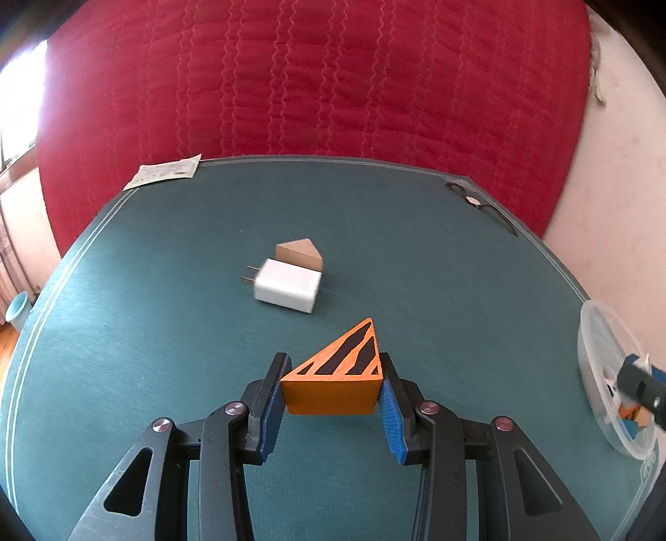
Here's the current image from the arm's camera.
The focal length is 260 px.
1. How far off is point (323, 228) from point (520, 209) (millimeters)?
Looks like 757 millimeters.
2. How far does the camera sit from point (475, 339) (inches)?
7.3 inches from the camera.
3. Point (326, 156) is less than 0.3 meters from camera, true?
no
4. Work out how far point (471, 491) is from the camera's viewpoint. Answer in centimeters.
The depth is 10.0 centimeters.
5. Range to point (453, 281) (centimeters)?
I'd estimate 23.7 centimeters.
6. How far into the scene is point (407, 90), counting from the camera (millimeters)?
Somewhere near 408 millimeters.
